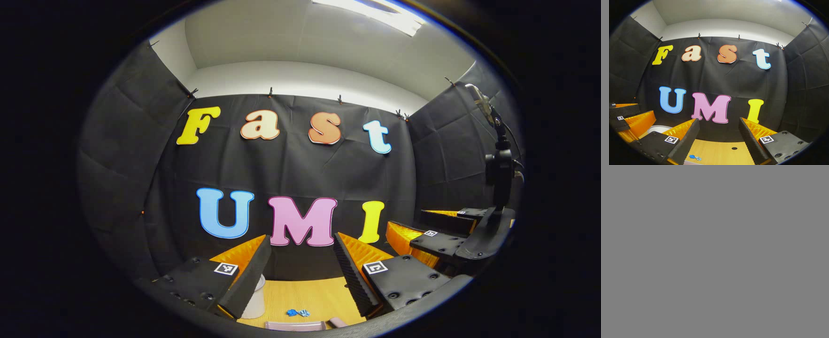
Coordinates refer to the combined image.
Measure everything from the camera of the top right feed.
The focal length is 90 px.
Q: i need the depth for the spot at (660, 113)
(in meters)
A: 0.828 m
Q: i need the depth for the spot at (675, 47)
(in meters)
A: 1.074 m
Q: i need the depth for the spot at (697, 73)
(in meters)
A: 0.942 m
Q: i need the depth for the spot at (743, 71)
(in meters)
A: 0.939 m
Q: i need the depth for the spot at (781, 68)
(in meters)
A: 0.926 m
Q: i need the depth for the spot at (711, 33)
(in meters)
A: 1.322 m
